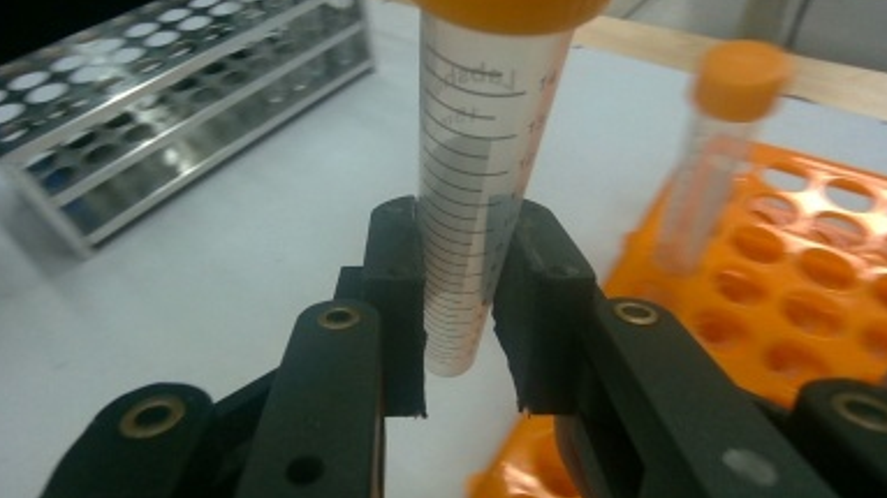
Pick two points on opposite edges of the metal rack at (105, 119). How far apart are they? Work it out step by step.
Physical size ~ 23.5 cm
Edge pixels: (8, 175), (364, 24)
Size in pixels = sqrt((364 - 8)**2 + (175 - 24)**2) = 387 px
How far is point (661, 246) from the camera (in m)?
0.179
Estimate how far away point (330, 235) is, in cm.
28.0
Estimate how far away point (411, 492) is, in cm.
18.6
